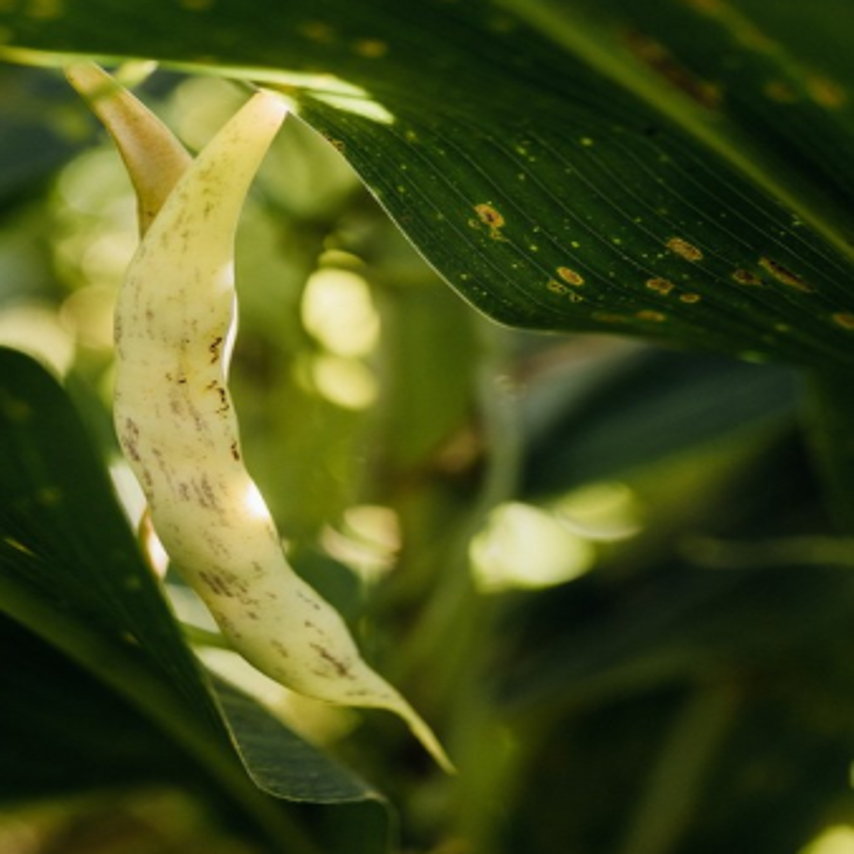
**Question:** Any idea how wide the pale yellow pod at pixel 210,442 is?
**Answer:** The breadth of the pale yellow pod at pixel 210,442 is about 0.8 inches.

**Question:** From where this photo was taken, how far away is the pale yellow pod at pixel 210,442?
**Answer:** Looking through the camera, the pale yellow pod at pixel 210,442 is about 13.6 inches away.

